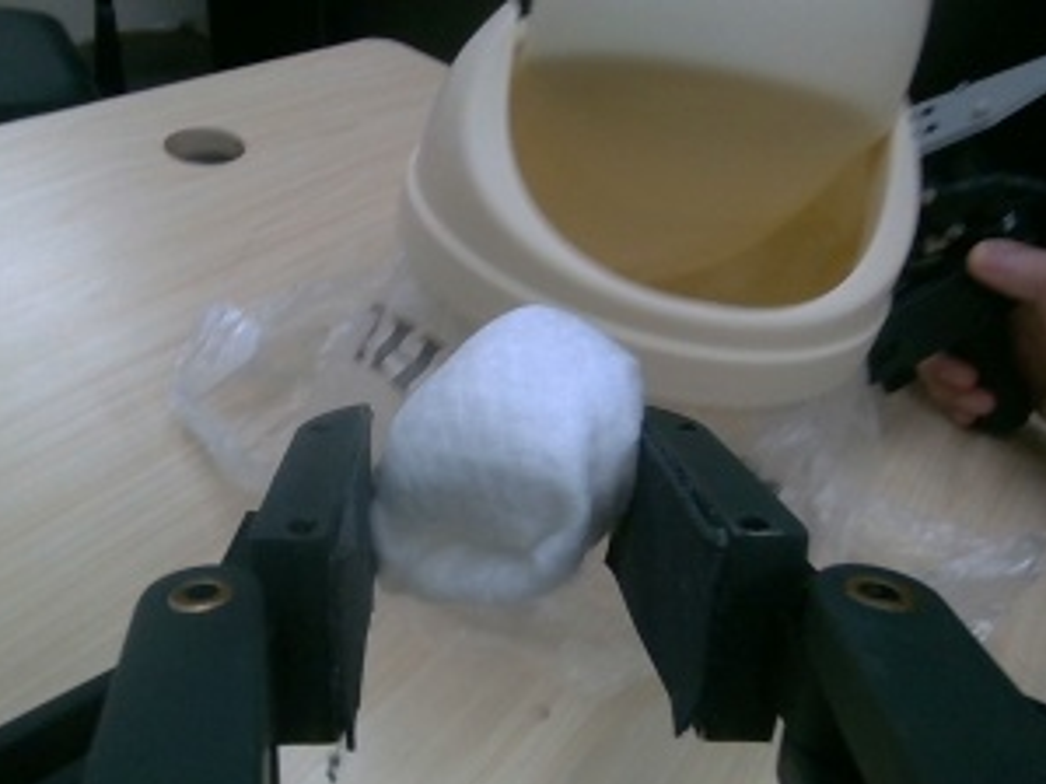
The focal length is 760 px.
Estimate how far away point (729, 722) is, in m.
0.078
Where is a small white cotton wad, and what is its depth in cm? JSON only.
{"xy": [512, 435], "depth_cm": 8.8}
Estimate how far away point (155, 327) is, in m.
0.349
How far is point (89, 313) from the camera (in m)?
0.348
